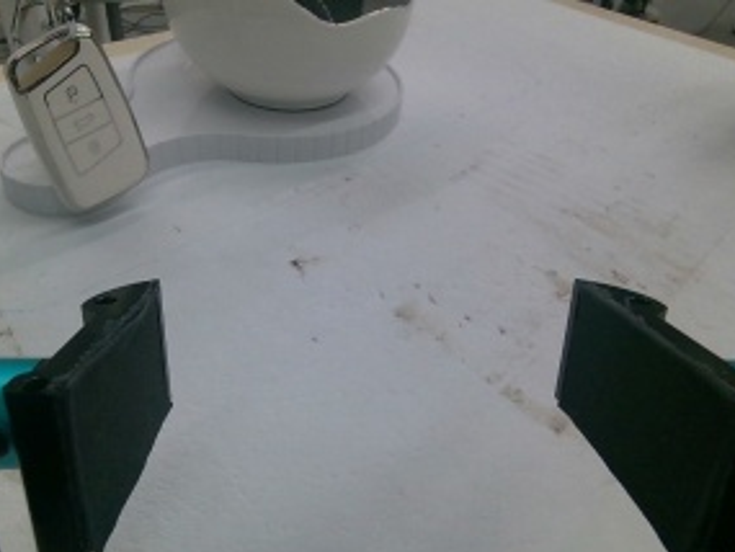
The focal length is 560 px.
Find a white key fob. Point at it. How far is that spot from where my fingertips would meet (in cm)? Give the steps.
Where the fingertips would meet: pixel (362, 346), depth ≈ 11.4 cm
White key fob: pixel (63, 81), depth ≈ 21.9 cm
Ahead = object depth − fingertip depth = 21.9 − 11.4 = 10.5 cm
Right of the fingertips ≈ -10.9 cm
Down from the fingertips ≈ -9.7 cm
Distance = √(ahead² + right² + down²) = √(10.5² + (-10.9)² + (-9.7)²) = 18.0 cm
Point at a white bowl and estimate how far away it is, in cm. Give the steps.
Pixel: (290, 58)
Opposite edges: (189, 55), (390, 55)
Span in pixels = 390 − 189 = 201 px
Actual span ≈ 10.6 cm
Distance = focal length × actual span ÷ span in pixels = 560 × 10.6 ÷ 201 = 29.5 cm
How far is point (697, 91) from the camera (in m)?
0.430
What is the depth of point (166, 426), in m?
0.181
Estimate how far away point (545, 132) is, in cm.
35.5
